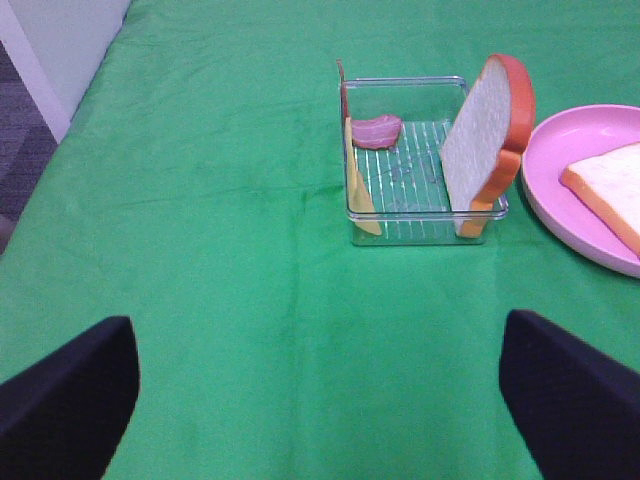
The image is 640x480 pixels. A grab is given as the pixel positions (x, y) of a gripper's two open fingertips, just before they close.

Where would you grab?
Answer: [[458, 96], [545, 99]]

